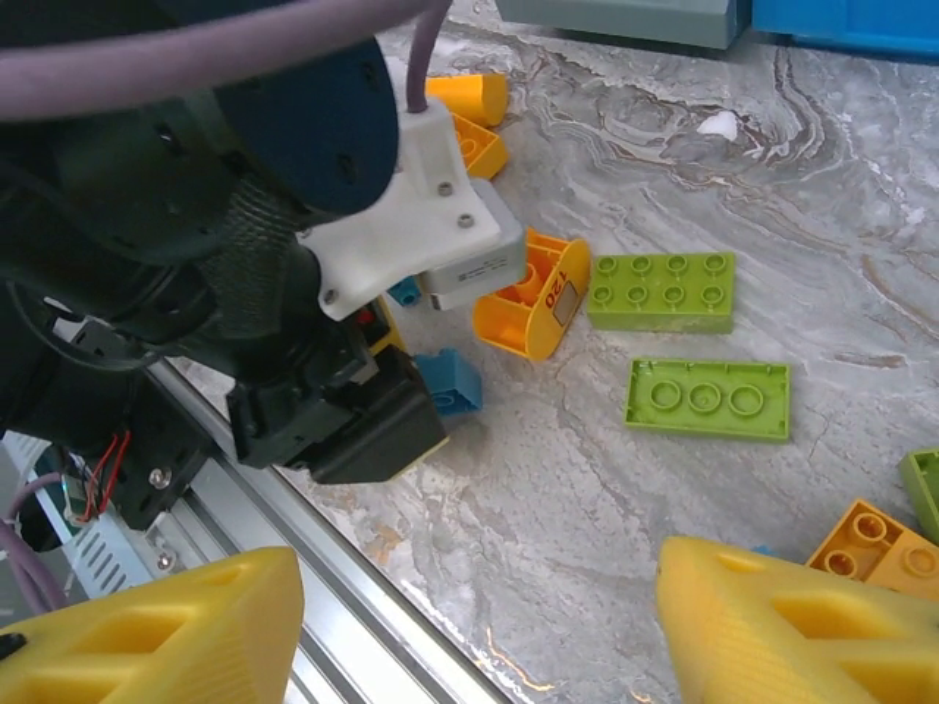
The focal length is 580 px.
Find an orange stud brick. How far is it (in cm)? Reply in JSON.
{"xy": [881, 544], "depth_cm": 19.1}
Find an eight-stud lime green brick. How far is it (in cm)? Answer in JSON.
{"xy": [660, 286], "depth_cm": 26.0}
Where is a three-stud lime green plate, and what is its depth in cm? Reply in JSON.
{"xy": [707, 401], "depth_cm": 24.1}
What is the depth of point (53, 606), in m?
0.358
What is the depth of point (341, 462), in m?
0.226
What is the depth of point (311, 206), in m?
0.111
